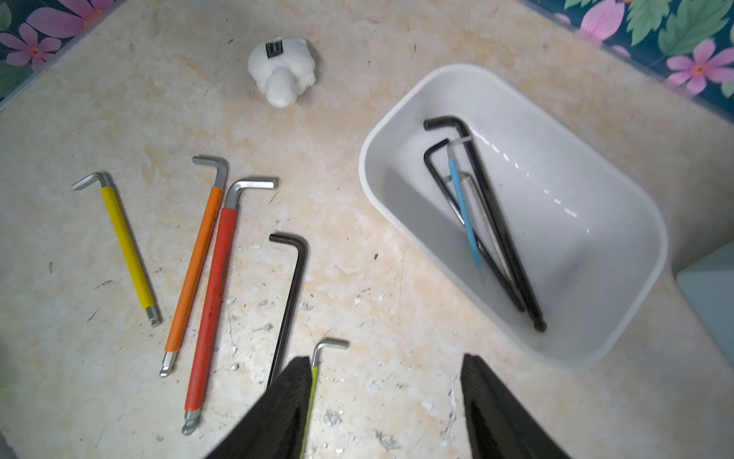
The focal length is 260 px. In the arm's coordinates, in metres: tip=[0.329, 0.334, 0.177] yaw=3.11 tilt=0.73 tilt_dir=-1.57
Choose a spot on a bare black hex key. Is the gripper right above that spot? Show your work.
Bare black hex key: at (293, 294)
Going straight down, the gripper lands at: (378, 327)
Offset right in the picture ≈ -0.086 m
Offset up in the picture ≈ 0.028 m
Picture right, in the arm's axes = (cos(yaw), sin(yaw)) = (cos(3.11), sin(3.11)) = (-1.000, 0.032)
Picture up, in the arm's axes = (-sin(yaw), cos(yaw)) = (-0.032, -1.000)
Move = offset right × picture right + offset up × picture up = -0.086 × (-1.000, 0.032) + 0.028 × (-0.032, -1.000) = (0.085, -0.031) m
Target = tip + move = (0.329, 0.334) + (0.085, -0.031) = (0.414, 0.303) m
Length of the move = √(0.085² + (-0.031)²) = 0.090 m
Lined up (within 0.02 m)? 0.090 ≥ 0.02, so no
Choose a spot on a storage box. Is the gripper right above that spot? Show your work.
Storage box: at (595, 238)
Going straight down, the gripper lands at: (378, 327)
Offset right in the picture ≈ 0.212 m
Offset up in the picture ≈ 0.079 m
Picture right, in the arm's axes = (cos(yaw), sin(yaw)) = (cos(3.11), sin(3.11)) = (-1.000, 0.032)
Picture up, in the arm's axes = (-sin(yaw), cos(yaw)) = (-0.032, -1.000)
Move = offset right × picture right + offset up × picture up = 0.212 × (-1.000, 0.032) + 0.079 × (-0.032, -1.000) = (-0.215, -0.072) m
Target = tip + move = (0.329, 0.334) + (-0.215, -0.072) = (0.114, 0.262) m
Length of the move = √((-0.215)² + (-0.072)²) = 0.227 m
Lined up (within 0.02 m)? 0.227 ≥ 0.02, so no
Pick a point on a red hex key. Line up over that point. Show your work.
Red hex key: at (210, 310)
Going straight down, the gripper lands at: (378, 327)
Offset right in the picture ≈ -0.164 m
Offset up in the picture ≈ 0.015 m
Picture right, in the arm's axes = (cos(yaw), sin(yaw)) = (cos(3.11), sin(3.11)) = (-1.000, 0.032)
Picture up, in the arm's axes = (-sin(yaw), cos(yaw)) = (-0.032, -1.000)
Move = offset right × picture right + offset up × picture up = -0.164 × (-1.000, 0.032) + 0.015 × (-0.032, -1.000) = (0.164, -0.020) m
Target = tip + move = (0.329, 0.334) + (0.164, -0.020) = (0.493, 0.314) m
Length of the move = √(0.164² + (-0.020)²) = 0.165 m
Lined up before the move (within 0.02 m)? 0.165 ≥ 0.02, so no
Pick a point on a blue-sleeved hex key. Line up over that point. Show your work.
Blue-sleeved hex key: at (465, 210)
Going straight down, the gripper lands at: (378, 327)
Offset right in the picture ≈ 0.089 m
Offset up in the picture ≈ 0.107 m
Picture right, in the arm's axes = (cos(yaw), sin(yaw)) = (cos(3.11), sin(3.11)) = (-1.000, 0.032)
Picture up, in the arm's axes = (-sin(yaw), cos(yaw)) = (-0.032, -1.000)
Move = offset right × picture right + offset up × picture up = 0.089 × (-1.000, 0.032) + 0.107 × (-0.032, -1.000) = (-0.092, -0.104) m
Target = tip + move = (0.329, 0.334) + (-0.092, -0.104) = (0.237, 0.230) m
Length of the move = √((-0.092)² + (-0.104)²) = 0.139 m
Lined up before the move (within 0.02 m)? 0.139 ≥ 0.02, so no
